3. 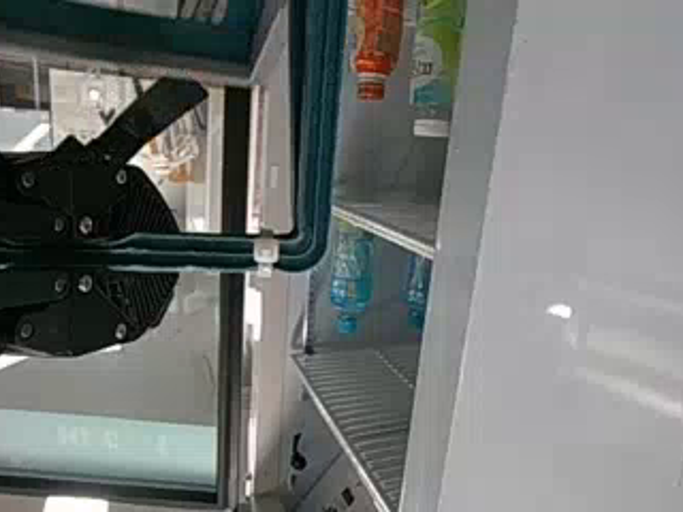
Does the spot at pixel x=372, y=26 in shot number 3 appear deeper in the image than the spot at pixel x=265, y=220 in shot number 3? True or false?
False
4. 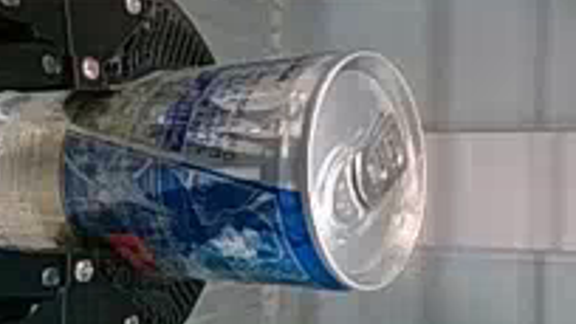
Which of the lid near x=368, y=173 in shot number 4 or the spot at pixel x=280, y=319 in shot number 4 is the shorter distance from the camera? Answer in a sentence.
Of the lid near x=368, y=173 in shot number 4 and the spot at pixel x=280, y=319 in shot number 4, the camera is closer to the lid near x=368, y=173 in shot number 4.
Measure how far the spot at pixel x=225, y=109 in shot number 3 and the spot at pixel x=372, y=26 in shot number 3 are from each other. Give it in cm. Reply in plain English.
Straight-line distance, the spot at pixel x=225, y=109 in shot number 3 to the spot at pixel x=372, y=26 in shot number 3: 26 centimeters.
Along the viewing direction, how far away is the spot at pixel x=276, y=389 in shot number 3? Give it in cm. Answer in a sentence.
The z-distance from the camera to the spot at pixel x=276, y=389 in shot number 3 is 83 centimeters.
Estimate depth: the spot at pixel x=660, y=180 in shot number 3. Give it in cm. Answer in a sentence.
The spot at pixel x=660, y=180 in shot number 3 has a depth from the camera of 31 centimeters.
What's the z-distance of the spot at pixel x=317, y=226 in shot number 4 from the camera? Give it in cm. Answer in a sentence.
The distance between the lens and the spot at pixel x=317, y=226 in shot number 4 is 13 centimeters.
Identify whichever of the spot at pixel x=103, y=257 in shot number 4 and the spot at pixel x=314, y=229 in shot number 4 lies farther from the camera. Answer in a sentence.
Between the spot at pixel x=103, y=257 in shot number 4 and the spot at pixel x=314, y=229 in shot number 4, the more distant from the lens is the spot at pixel x=103, y=257 in shot number 4.
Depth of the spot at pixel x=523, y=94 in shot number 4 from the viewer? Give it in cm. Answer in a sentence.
The distance from the camera to the spot at pixel x=523, y=94 in shot number 4 comes out to 43 centimeters.
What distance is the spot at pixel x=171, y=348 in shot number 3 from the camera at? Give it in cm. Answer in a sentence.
The z-distance from the camera to the spot at pixel x=171, y=348 in shot number 3 is 82 centimeters.
